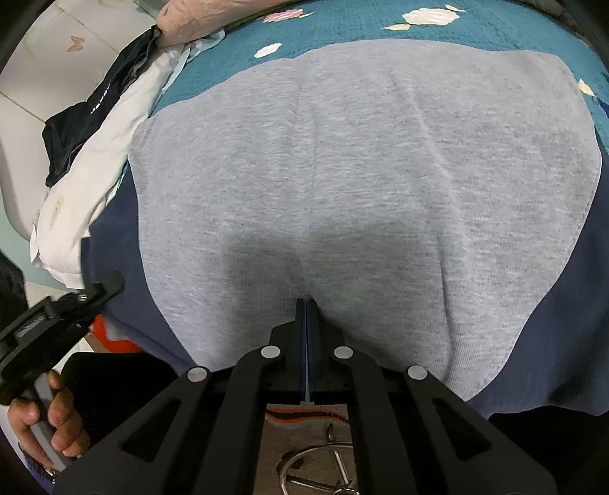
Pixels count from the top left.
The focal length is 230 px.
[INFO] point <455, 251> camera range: 9 centimetres
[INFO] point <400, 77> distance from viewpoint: 12 centimetres
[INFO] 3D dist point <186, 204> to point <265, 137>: 7 centimetres
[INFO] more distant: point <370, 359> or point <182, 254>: Point <182, 254>
